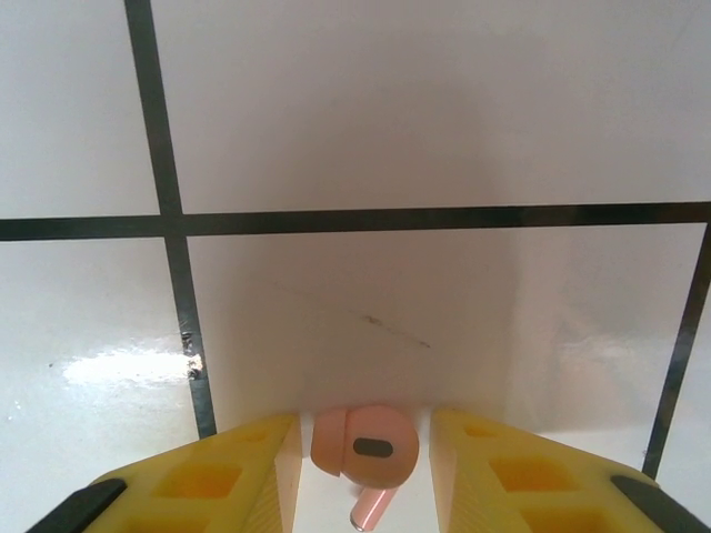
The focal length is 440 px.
From the lens, pixel (652, 152) is about 0.08 metres away.
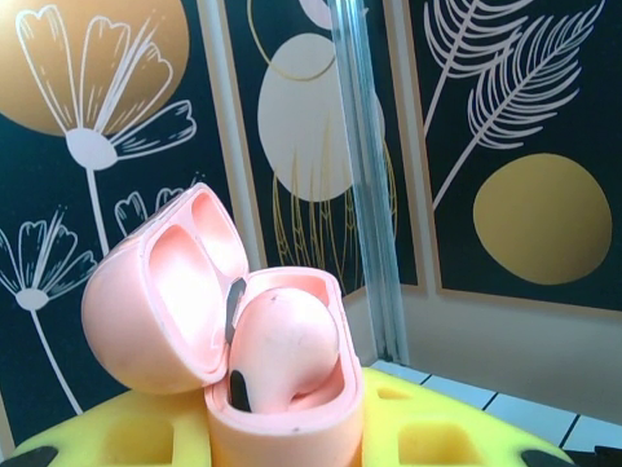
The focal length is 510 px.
From the lens, the seated earbud at (282, 338) is about 0.07 metres away.
